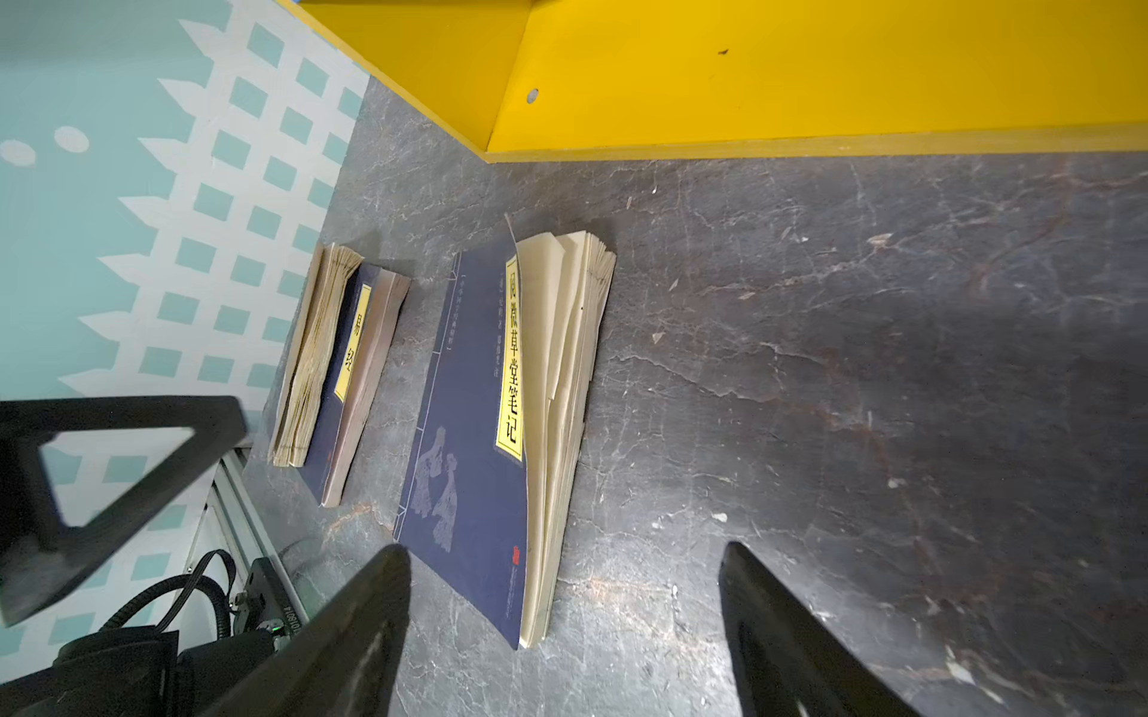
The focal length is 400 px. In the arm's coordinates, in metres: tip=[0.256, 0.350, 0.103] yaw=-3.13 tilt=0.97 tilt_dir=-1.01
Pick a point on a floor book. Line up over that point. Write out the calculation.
Floor book: at (484, 503)
Spot straight below the gripper: (694, 532)
Offset right in the picture ≈ -0.110 m
Offset up in the picture ≈ 0.009 m
Picture right, in the arm's axes = (cos(yaw), sin(yaw)) = (cos(-3.13), sin(-3.13)) = (-1.000, -0.012)
Picture up, in the arm's axes = (-sin(yaw), cos(yaw)) = (0.012, -1.000)
Move = offset right × picture right + offset up × picture up = -0.110 × (-1.000, -0.012) + 0.009 × (0.012, -1.000) = (0.110, -0.008) m
Target = tip + move = (0.256, 0.350) + (0.110, -0.008) = (0.366, 0.342) m
Length of the move = √(0.110² + (-0.008)²) = 0.110 m
Lined up already (within 0.02 m)? 0.110 ≥ 0.02, so no
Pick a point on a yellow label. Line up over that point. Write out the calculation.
Yellow label: at (365, 294)
Spot straight below the gripper: (694, 532)
Offset right in the picture ≈ -0.255 m
Offset up in the picture ≈ 0.161 m
Picture right, in the arm's axes = (cos(yaw), sin(yaw)) = (cos(-3.13), sin(-3.13)) = (-1.000, -0.012)
Picture up, in the arm's axes = (-sin(yaw), cos(yaw)) = (0.012, -1.000)
Move = offset right × picture right + offset up × picture up = -0.255 × (-1.000, -0.012) + 0.161 × (0.012, -1.000) = (0.257, -0.158) m
Target = tip + move = (0.256, 0.350) + (0.257, -0.158) = (0.513, 0.192) m
Length of the move = √(0.257² + (-0.158)²) = 0.302 m
Lined up already (within 0.02 m)? 0.302 ≥ 0.02, so no
